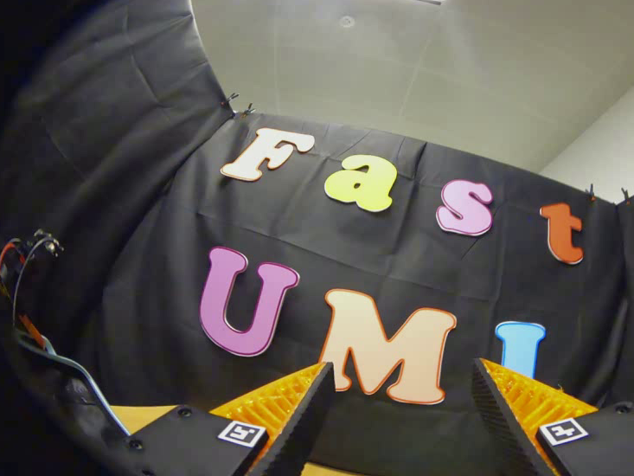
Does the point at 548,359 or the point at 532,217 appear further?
the point at 532,217

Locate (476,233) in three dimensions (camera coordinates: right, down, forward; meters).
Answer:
(0.484, -0.018, 0.751)

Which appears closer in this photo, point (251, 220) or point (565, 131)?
point (251, 220)

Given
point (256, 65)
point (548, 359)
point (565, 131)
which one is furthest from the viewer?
point (256, 65)

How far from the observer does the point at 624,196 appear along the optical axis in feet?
2.166

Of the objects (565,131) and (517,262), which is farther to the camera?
(565,131)

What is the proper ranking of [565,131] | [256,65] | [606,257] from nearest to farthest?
[606,257]
[565,131]
[256,65]

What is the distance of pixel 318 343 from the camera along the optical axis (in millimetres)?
634

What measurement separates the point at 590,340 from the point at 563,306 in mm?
185

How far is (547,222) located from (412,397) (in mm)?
813

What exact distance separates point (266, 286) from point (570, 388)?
3.139 feet

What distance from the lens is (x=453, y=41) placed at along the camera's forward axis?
4.355 ft

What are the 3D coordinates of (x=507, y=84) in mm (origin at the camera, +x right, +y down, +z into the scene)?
(1311, -1374, 1435)

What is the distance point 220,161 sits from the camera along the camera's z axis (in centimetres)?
99.5

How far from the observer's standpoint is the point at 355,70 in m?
1.924

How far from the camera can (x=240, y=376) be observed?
62.3cm

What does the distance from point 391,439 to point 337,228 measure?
662 millimetres

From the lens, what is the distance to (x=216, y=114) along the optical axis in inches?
42.20

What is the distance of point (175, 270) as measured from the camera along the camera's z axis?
30.70 inches

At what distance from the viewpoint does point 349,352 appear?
614 mm

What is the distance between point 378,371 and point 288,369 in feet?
0.716

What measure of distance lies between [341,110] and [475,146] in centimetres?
135.9

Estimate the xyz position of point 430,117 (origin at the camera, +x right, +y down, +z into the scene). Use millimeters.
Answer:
(925, -1234, 2104)
